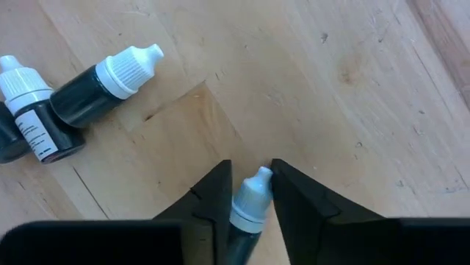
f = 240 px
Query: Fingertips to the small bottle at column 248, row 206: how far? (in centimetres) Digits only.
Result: 1.8
